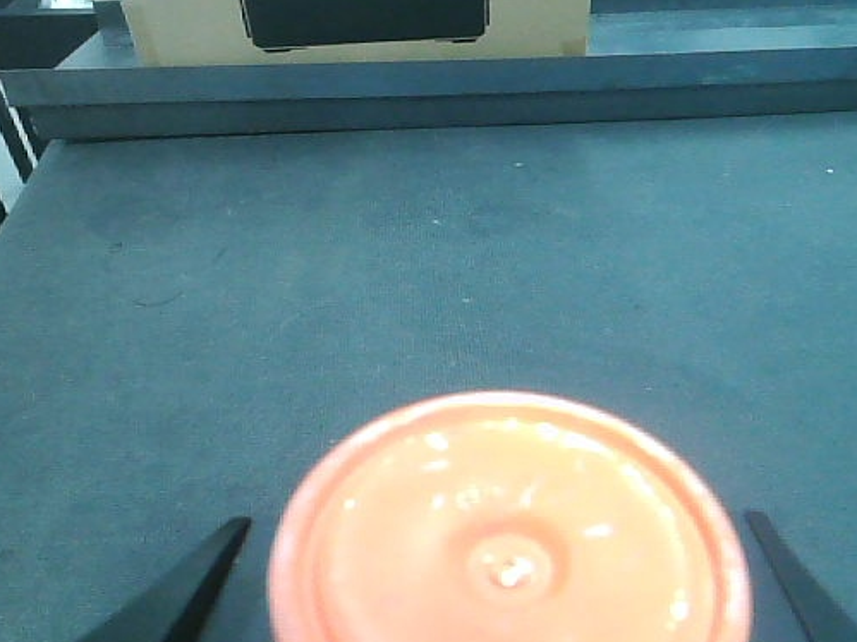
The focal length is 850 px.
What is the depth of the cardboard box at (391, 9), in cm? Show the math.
Actual span ~ 44.2 cm
Opposite edges: (124, 9), (588, 9)
Apparent span = 588 - 124 = 464 px
Depth = focal length * actual span / apparent span = 850 * 44.2 / 464 = 81.0 cm
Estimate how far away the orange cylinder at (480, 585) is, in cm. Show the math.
Actual span ~ 4.8 cm
Opposite edges: (268, 585), (747, 585)
Apparent span = 747 - 268 = 479 px
Depth = focal length * actual span / apparent span = 850 * 4.8 / 479 = 8.5 cm
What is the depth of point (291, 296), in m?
0.705
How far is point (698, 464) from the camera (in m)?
0.575
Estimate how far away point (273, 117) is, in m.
0.859
